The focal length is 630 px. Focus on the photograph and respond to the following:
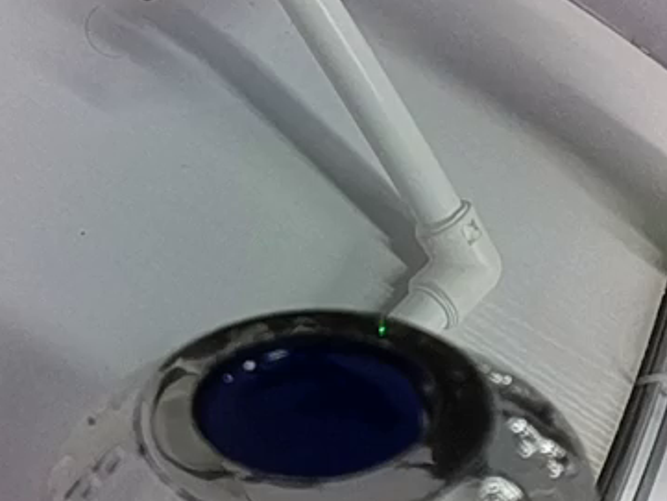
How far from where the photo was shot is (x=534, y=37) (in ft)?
1.407

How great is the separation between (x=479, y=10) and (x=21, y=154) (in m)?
0.325

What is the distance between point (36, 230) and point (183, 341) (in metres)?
0.100

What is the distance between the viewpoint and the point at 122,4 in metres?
0.370

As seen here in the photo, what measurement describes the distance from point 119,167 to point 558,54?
316 millimetres

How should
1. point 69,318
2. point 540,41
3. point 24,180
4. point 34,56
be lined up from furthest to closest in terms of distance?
point 540,41 → point 34,56 → point 24,180 → point 69,318

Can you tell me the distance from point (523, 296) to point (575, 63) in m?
0.194

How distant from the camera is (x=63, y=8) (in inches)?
14.22

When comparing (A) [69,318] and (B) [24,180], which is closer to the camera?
(A) [69,318]

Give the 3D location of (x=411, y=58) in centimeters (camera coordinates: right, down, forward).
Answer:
(5.1, -12.5, 39.7)

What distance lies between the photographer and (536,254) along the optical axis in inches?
14.29

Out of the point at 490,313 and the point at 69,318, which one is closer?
the point at 69,318

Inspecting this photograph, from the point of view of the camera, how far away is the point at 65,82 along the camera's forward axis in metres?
0.343

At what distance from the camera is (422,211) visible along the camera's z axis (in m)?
0.314

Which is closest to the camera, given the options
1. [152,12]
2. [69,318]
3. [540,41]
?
[69,318]

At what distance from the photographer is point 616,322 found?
0.358 m

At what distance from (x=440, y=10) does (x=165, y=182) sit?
23.1 cm

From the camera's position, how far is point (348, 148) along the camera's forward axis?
1.190 ft

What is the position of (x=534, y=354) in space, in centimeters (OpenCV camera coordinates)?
(11.3, 5.9, 34.0)

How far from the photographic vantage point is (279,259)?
1.083 feet

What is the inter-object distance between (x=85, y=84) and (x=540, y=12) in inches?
13.06

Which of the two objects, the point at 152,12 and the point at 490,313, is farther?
the point at 152,12

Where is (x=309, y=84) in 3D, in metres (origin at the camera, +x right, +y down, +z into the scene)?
(-0.015, -0.101, 0.374)
